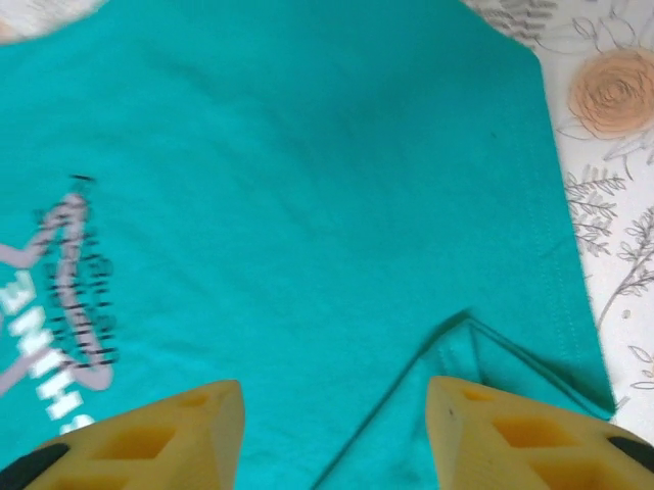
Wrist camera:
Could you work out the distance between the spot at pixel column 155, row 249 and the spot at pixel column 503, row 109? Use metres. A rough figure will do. 0.22
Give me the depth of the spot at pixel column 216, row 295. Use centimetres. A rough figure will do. 25
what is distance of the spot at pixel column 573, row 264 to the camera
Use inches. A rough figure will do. 7
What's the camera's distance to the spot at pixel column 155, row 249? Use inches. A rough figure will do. 10
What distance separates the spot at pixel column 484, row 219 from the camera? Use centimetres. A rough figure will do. 20
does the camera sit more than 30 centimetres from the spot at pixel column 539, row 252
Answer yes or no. no
